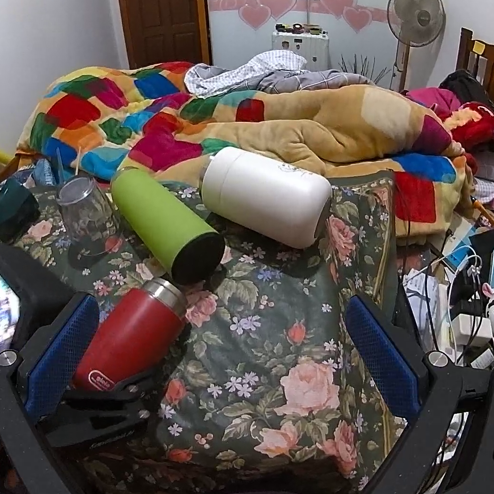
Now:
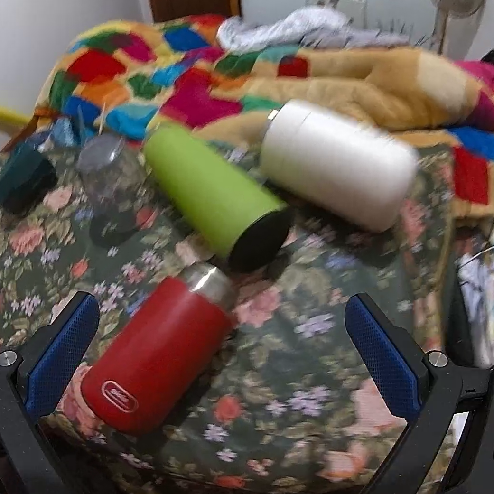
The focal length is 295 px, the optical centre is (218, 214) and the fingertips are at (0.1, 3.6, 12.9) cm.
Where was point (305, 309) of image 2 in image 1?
[237, 312]
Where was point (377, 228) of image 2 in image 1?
[299, 246]
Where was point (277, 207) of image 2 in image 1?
[203, 232]
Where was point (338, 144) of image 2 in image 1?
[260, 179]
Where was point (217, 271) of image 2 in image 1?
[169, 285]
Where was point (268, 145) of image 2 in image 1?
[206, 183]
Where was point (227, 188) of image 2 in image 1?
[172, 218]
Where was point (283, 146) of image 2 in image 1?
[218, 183]
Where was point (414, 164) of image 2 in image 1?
[329, 192]
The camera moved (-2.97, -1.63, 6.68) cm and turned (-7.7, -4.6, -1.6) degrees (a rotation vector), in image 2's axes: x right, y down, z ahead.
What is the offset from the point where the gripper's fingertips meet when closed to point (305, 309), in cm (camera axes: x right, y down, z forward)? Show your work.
Match in image 1: (237, 312)
Lens distortion: too large to triangulate
Depth ≈ 21.9 cm
Right of the camera ≈ 6.9 cm
Down from the camera ≈ 7.6 cm
Offset = (right, down, depth) - fingertips = (6.9, 7.6, 21.9) - (0.1, 3.6, 12.9) = (6.8, 4.0, 9.0) cm
Is that point where the fingertips would close? no
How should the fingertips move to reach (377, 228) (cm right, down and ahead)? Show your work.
Match in image 1: (299, 246)
Lens distortion: too large to triangulate
Depth ≈ 22.6 cm
Right of the camera ≈ 13.7 cm
Down from the camera ≈ 1.2 cm
Offset = (right, down, depth) - fingertips = (13.7, 1.2, 22.6) - (0.1, 3.6, 12.9) = (13.6, -2.4, 9.7) cm
Is that point where the fingertips would close? no
